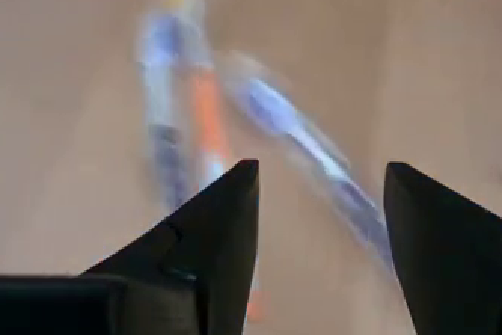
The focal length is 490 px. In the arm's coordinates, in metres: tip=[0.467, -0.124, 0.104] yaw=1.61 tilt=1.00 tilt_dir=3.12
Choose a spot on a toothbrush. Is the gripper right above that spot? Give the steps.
Toothbrush: at (263, 101)
Going straight down, the gripper lands at: (279, 305)
Gap right in the picture ≈ -0.008 m
Gap up in the picture ≈ 0.096 m
Picture right, in the arm's axes = (cos(yaw), sin(yaw)) = (cos(1.61), sin(1.61)) = (-0.039, 0.999)
Picture up, in the arm's axes = (-sin(yaw), cos(yaw)) = (-0.999, -0.039)
Move = gap right × picture right + gap up × picture up = -0.008 × (-0.039, 0.999) + 0.096 × (-0.999, -0.039) = (-0.096, -0.012) m
New position = tip + move = (0.467, -0.124) + (-0.096, -0.012) = (0.371, -0.136) m
Length of the move = √((-0.096)² + (-0.012)²) = 0.097 m
Lined up (within 0.02 m)? 0.097 ≥ 0.02, so no
